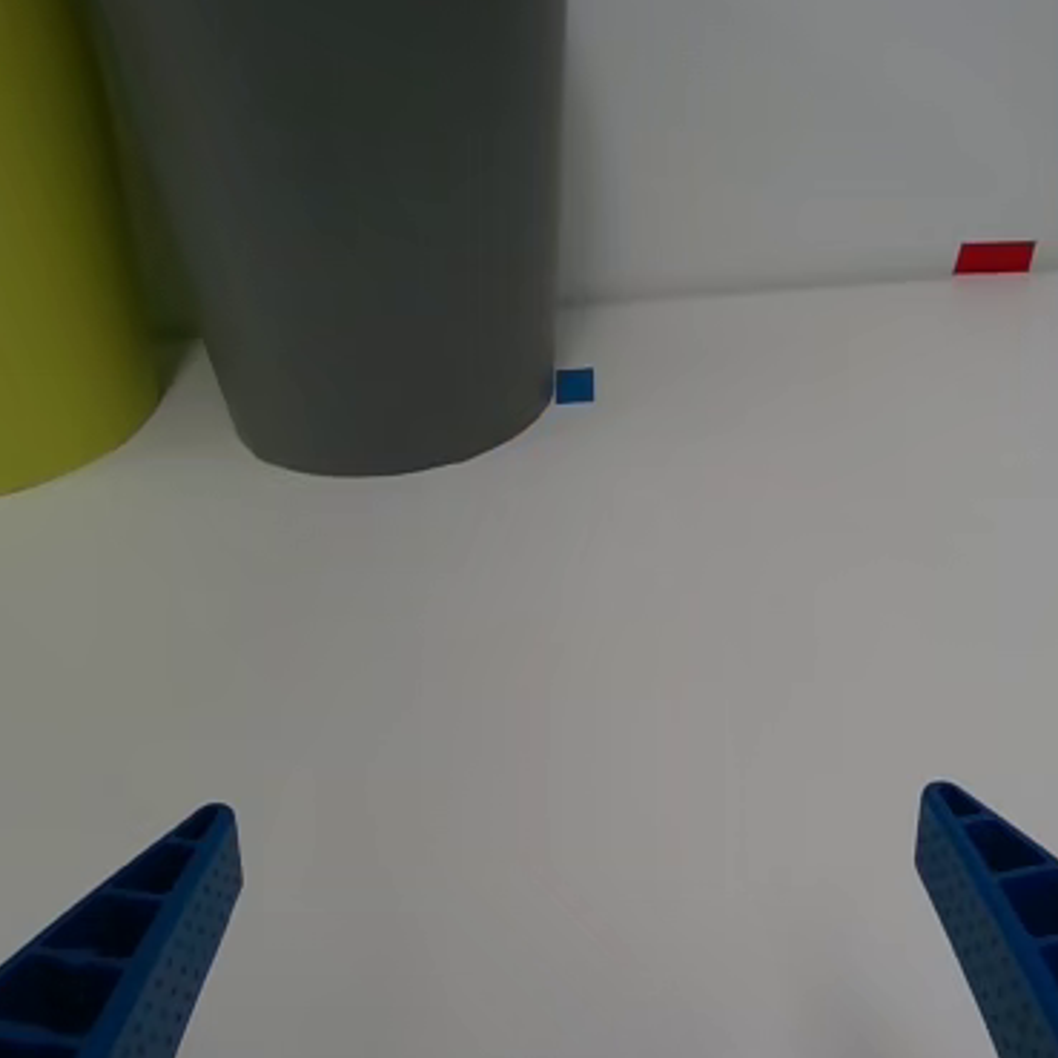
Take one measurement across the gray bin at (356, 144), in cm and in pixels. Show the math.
Physical size ≈ 17.1 cm
Edge pixels: (155, 186), (559, 162)
Size in pixels = √((559 − 155)² + (186 − 162)²) = 405 px
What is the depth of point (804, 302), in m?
0.64
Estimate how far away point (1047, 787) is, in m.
0.32
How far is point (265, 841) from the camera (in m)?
0.34
